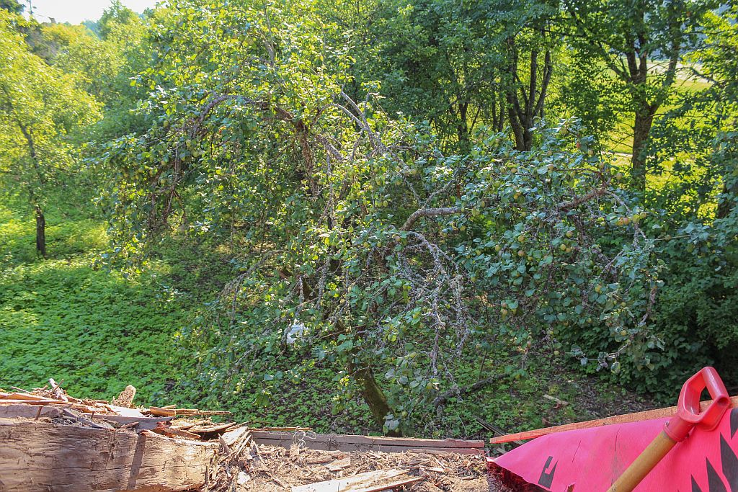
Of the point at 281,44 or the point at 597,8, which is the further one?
the point at 597,8

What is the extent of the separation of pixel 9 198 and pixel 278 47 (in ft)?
32.8

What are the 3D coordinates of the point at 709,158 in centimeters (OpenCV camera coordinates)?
(409, -105, 604)

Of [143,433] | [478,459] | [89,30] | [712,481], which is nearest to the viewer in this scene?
[712,481]

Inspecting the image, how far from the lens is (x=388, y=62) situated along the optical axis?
31.3ft

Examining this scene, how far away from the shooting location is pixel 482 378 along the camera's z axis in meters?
6.74

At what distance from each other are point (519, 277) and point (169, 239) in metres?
4.58

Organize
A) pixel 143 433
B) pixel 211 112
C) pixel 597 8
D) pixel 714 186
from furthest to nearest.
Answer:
1. pixel 597 8
2. pixel 714 186
3. pixel 211 112
4. pixel 143 433

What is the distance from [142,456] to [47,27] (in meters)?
33.9

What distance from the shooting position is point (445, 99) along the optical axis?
10039 millimetres

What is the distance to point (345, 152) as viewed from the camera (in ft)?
16.5

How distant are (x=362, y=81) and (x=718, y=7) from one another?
5826 mm

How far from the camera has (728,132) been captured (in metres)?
4.36

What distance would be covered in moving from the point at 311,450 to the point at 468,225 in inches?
84.2

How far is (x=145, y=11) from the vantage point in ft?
27.4

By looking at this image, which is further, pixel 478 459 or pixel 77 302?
pixel 77 302

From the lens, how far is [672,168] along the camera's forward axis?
780cm

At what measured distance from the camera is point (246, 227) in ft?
19.1

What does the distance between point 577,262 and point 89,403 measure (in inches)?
115

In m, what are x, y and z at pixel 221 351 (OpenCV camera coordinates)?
(-1.21, 0.87, 4.14)

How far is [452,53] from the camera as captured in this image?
10.0m

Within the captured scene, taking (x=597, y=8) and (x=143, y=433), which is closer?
(x=143, y=433)

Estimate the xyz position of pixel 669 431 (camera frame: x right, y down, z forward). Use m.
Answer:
(0.76, 0.47, 1.27)
